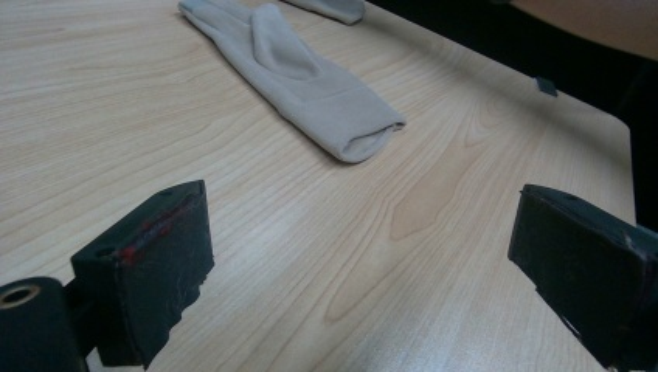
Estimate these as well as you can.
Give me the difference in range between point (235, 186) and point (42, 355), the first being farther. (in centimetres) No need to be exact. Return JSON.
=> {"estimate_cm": 13}
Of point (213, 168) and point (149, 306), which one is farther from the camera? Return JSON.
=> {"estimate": "point (213, 168)"}
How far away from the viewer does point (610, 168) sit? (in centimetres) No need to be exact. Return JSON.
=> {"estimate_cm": 29}
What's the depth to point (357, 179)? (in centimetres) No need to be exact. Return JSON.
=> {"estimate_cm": 20}
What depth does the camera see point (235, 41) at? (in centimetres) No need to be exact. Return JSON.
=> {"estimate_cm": 29}
